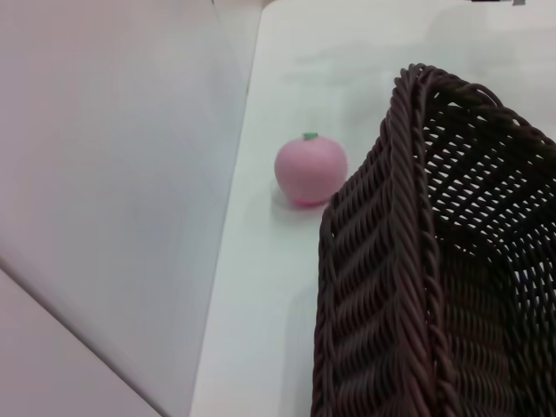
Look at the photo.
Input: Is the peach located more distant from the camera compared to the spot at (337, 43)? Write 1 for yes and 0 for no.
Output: 0
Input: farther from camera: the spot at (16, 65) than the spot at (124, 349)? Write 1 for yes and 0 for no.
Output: 0
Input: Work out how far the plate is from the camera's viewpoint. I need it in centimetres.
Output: Plate not found
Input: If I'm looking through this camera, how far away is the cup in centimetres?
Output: Not in this picture
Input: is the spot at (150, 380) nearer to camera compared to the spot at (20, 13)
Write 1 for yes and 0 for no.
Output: 0
